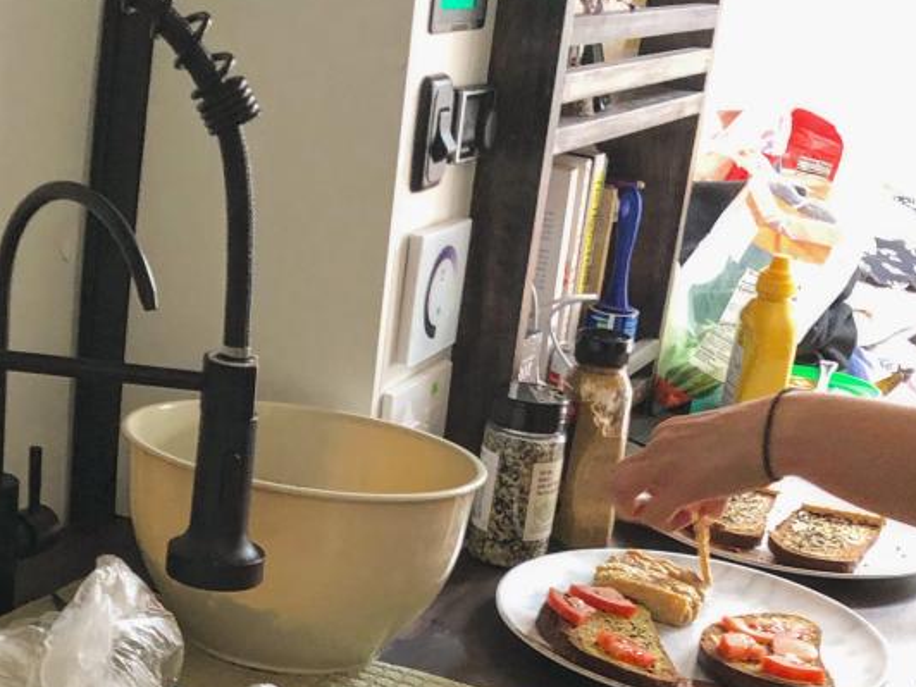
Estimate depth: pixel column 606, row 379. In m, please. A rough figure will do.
around 1.71 m
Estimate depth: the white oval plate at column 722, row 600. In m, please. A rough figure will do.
around 1.66 m
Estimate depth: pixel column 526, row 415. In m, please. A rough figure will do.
around 1.63 m
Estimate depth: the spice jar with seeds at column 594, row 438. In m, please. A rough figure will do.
around 1.71 m
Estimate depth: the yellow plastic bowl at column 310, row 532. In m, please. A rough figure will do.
around 1.39 m
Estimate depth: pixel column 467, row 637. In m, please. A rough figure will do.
around 1.55 m
